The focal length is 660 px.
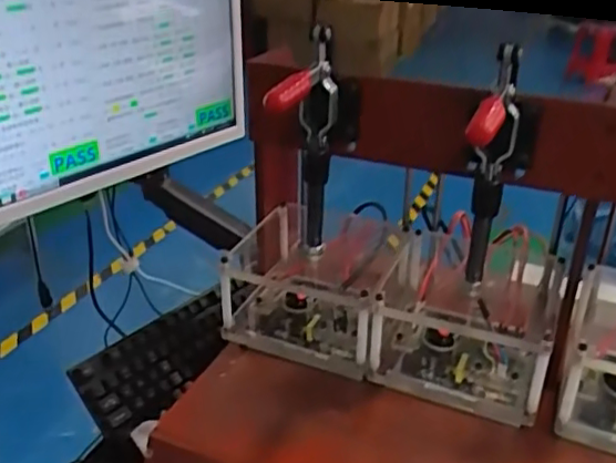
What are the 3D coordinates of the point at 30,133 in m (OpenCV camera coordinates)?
(-0.269, -0.095, 0.644)

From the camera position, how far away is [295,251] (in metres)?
0.763

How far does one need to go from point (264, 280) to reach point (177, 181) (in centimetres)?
34.6

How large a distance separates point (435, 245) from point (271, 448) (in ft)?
0.860

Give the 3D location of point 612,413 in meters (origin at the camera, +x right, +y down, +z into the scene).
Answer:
(0.263, 0.158, 0.572)

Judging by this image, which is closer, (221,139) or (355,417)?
(355,417)

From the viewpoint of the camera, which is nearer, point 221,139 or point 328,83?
point 328,83

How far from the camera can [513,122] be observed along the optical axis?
1.658 feet

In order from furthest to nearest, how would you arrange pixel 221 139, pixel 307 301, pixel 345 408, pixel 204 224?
pixel 204 224 → pixel 221 139 → pixel 307 301 → pixel 345 408

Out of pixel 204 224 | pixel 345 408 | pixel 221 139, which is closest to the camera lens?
pixel 345 408

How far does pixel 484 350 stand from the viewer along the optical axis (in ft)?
1.949

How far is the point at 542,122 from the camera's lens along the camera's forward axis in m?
0.518

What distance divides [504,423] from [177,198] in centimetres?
59.8

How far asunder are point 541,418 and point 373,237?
9.60 inches

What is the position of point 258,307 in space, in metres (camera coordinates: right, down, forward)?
(-0.052, 0.080, 0.701)

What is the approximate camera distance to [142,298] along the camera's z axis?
101.3 cm

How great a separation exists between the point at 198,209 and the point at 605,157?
69.2 cm

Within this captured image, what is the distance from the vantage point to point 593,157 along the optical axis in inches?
20.49

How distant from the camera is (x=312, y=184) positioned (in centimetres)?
59.5

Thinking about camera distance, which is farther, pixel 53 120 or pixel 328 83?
pixel 53 120

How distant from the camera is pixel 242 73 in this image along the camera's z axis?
0.836 metres

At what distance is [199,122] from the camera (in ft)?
2.556

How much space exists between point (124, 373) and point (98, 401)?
46 millimetres
